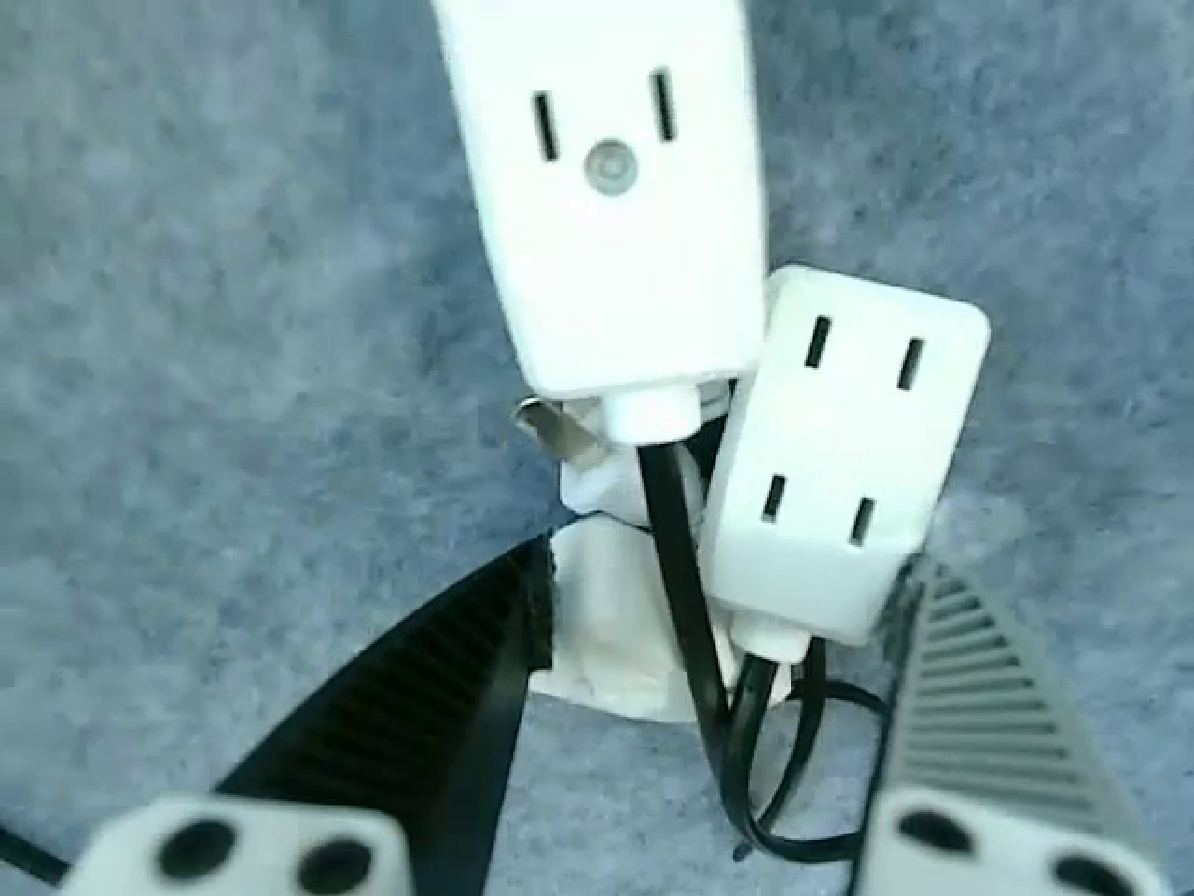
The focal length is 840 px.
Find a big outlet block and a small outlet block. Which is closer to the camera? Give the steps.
Big outlet block: at (605, 185), depth ~ 8.6 cm
Small outlet block: at (840, 448), depth ~ 11.7 cm
Comparison: 8.6 < 11.7
Answer: big outlet block
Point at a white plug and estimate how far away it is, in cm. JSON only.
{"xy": [605, 633], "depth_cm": 13.0}
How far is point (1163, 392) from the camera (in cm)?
14.0
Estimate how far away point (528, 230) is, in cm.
8.8
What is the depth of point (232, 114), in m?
0.111
